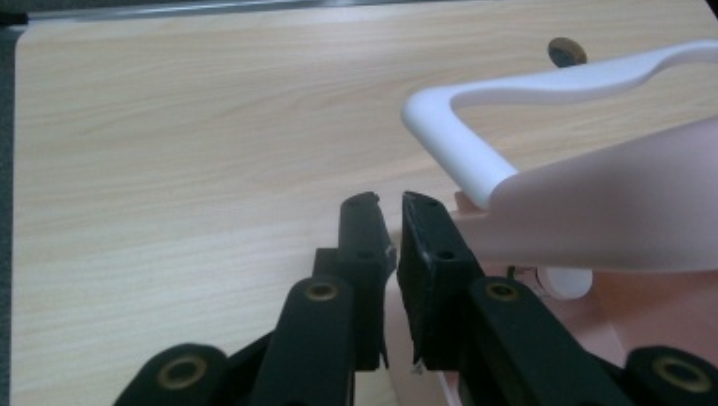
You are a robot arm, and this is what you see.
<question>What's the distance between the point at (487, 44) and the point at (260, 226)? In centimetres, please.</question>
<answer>31.4 centimetres.</answer>
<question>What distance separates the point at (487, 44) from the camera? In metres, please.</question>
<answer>0.447 metres.</answer>
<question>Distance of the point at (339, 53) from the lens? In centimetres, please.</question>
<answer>40.7 centimetres.</answer>
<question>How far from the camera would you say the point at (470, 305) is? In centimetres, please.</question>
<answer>7.3 centimetres.</answer>
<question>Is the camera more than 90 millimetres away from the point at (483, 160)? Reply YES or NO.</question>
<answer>YES.</answer>
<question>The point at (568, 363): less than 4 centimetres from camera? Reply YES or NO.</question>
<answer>NO.</answer>
